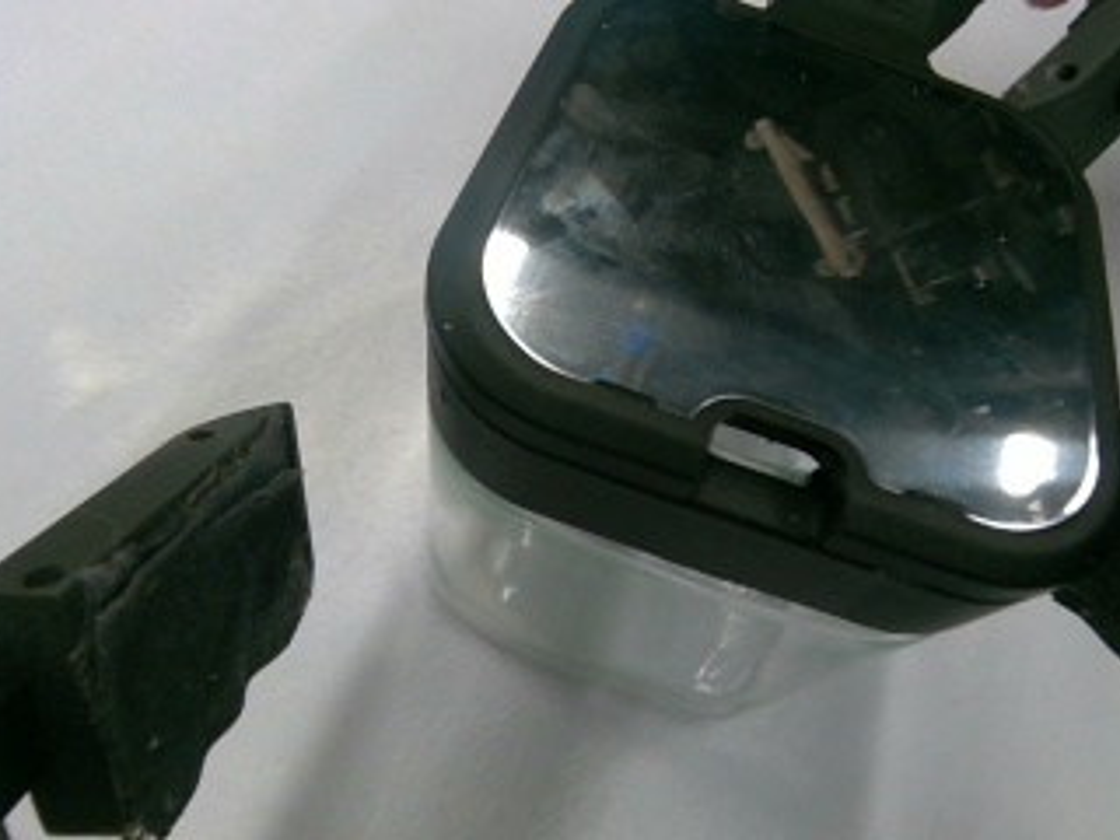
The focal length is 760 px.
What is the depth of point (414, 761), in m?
0.128
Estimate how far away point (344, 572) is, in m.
0.142
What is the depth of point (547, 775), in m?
0.131
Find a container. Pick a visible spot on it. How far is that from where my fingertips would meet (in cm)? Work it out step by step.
Where the fingertips would meet: at (670, 463), depth ≈ 11.2 cm
Container: at (775, 379), depth ≈ 7.8 cm
Forward = object depth − fingertip depth = 7.8 − 11.2 = -3.4 cm
Right of the fingertips ≈ 0.8 cm
Down from the fingertips ≈ -1.1 cm
Distance = √(forward² + right² + down²) = √((-3.4)² + 0.8² + (-1.1)²) = 3.7 cm
